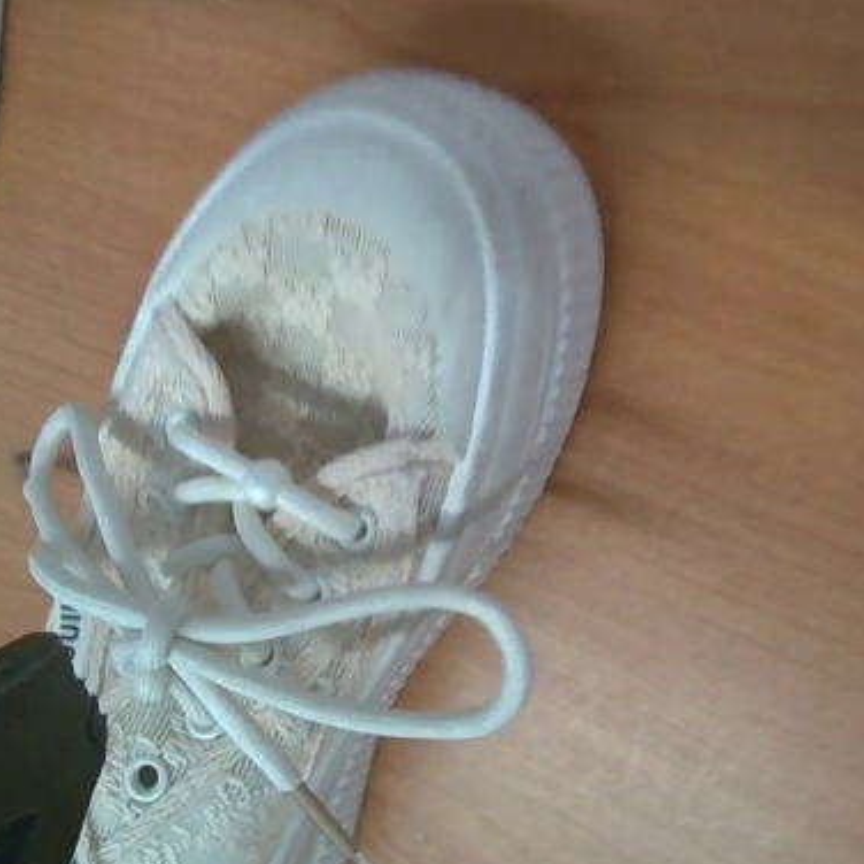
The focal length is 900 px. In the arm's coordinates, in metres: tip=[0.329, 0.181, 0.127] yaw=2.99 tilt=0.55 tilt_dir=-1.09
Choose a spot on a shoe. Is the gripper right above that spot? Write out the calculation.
Shoe: at (295, 571)
Spot straight below the gripper: (688, 508)
Error right in the image ~ -0.068 m
Error up in the image ~ -0.008 m
Image right, in the arm's axes = (cos(yaw), sin(yaw)) = (cos(2.99), sin(2.99)) = (-0.989, 0.151)
Image up, in the arm's axes = (-sin(yaw), cos(yaw)) = (-0.151, -0.989)
Move = error right * image right + error up * image up = -0.068 * (-0.989, 0.151) + (-0.008) * (-0.151, -0.989) = (0.068, -0.002) m
New position = tip + move = (0.329, 0.181) + (0.068, -0.002) = (0.397, 0.179) m
Length of the move = sqrt(0.068**2 + (-0.002)**2) = 0.068 m
Lined up (within 0.02 m)? 0.068 >= 0.02, so no
